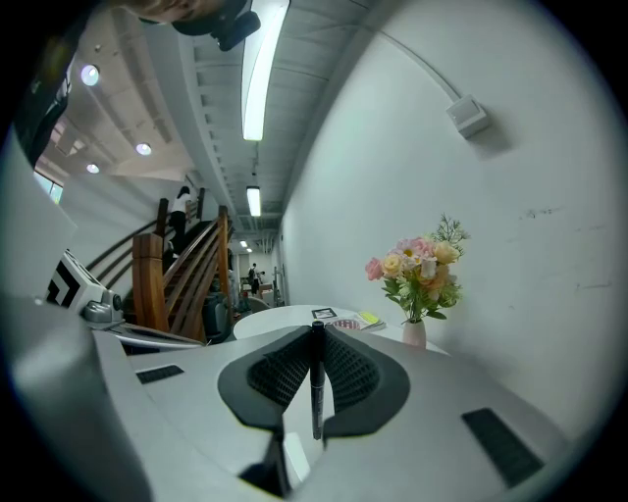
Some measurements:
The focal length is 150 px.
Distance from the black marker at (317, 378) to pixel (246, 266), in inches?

The distance is about 189.4 inches.

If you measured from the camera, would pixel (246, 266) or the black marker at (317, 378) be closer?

I'd say the black marker at (317, 378).

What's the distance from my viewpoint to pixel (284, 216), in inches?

It's 132.8 inches away.

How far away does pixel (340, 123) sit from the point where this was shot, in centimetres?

Approximately 79.6 centimetres.

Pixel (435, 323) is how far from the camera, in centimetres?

35.7 centimetres.

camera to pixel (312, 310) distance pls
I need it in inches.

Approximately 33.8 inches.

